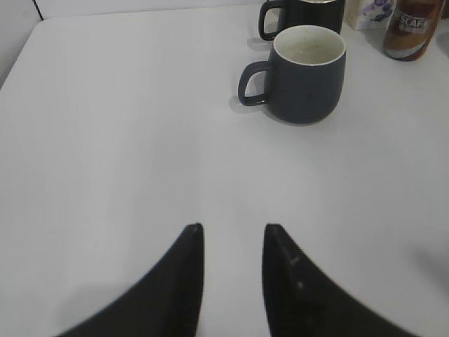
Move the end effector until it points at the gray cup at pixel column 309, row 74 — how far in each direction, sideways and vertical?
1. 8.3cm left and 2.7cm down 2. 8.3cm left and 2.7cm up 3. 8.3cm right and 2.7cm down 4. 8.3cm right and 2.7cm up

4

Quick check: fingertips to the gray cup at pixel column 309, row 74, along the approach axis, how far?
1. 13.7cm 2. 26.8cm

2

